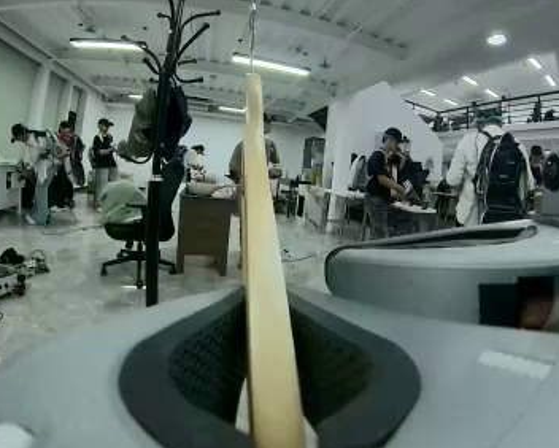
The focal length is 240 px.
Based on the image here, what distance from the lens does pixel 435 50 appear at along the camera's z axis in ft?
8.081

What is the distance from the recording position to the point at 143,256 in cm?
210.8

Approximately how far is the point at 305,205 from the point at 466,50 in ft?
12.658

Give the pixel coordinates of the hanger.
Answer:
(261, 262)

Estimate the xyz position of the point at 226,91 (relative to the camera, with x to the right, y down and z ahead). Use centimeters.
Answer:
(-117.8, -293.8, 471.0)

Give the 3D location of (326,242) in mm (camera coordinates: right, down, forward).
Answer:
(769, 310, 3997)

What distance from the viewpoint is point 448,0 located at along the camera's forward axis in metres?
1.489

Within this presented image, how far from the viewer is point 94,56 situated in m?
2.864

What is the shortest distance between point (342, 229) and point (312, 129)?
97.60 inches

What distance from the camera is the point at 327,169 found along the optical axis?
502.2cm

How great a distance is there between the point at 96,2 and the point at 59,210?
3.365m

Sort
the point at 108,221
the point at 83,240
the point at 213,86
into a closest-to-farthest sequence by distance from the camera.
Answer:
the point at 108,221 < the point at 83,240 < the point at 213,86

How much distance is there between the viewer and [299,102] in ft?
15.926

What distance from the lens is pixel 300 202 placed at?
5.068 meters

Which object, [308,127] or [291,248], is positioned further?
[308,127]

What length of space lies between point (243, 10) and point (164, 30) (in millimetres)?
1484

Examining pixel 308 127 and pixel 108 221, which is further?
pixel 308 127

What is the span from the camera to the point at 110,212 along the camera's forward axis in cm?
185.7
